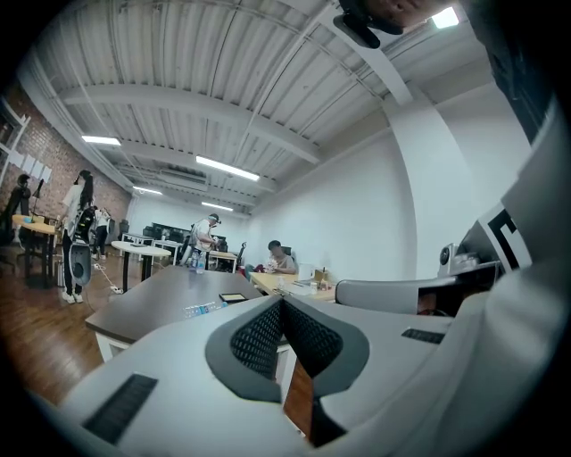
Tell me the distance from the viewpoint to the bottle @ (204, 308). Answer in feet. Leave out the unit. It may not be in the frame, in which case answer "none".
1.6

